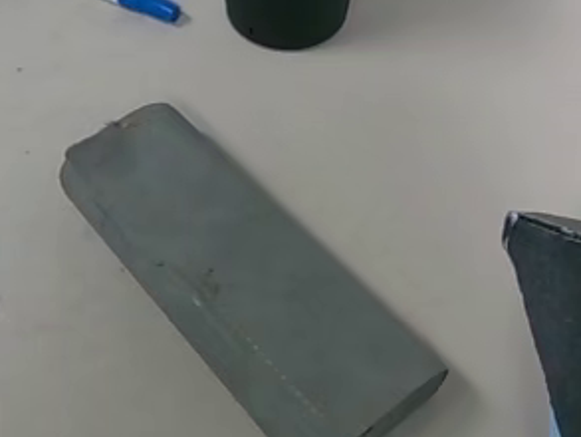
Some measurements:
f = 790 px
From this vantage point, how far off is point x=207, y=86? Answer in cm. It's 35.9 centimeters away.
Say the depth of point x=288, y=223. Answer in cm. About 28.6 centimeters.
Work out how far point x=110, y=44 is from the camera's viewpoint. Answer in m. Maybe 0.372 meters.
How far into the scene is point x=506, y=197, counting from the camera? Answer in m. Around 0.332 meters.
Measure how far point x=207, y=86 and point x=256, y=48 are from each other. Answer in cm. It's about 3.4 centimeters.
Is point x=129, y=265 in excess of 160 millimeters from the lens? yes
